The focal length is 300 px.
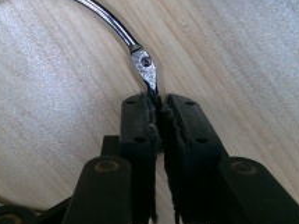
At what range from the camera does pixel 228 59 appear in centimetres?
10.4

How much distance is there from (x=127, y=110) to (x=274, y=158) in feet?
0.211

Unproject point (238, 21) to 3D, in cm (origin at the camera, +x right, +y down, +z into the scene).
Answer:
(2.9, -2.9, 10.0)

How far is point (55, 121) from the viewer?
0.107 metres

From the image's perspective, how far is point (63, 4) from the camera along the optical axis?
95 millimetres

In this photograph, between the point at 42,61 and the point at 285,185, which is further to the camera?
the point at 285,185

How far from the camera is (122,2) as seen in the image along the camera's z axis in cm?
9.6

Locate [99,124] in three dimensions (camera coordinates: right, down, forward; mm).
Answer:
(-18, 5, 108)

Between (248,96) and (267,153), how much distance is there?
25 mm

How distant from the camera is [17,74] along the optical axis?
0.101 meters

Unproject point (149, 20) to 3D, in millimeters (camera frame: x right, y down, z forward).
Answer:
(0, -30, 98)

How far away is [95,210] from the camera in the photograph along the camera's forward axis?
0.057 meters

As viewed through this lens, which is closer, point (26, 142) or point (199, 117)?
point (199, 117)

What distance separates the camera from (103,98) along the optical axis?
0.346 feet

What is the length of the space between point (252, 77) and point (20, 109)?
0.082 metres

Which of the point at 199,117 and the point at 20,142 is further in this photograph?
the point at 20,142

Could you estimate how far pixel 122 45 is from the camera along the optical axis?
10.0 centimetres

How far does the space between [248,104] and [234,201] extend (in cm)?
5.5

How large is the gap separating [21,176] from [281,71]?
0.102m

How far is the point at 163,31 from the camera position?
0.328ft

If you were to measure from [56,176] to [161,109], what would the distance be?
49 mm
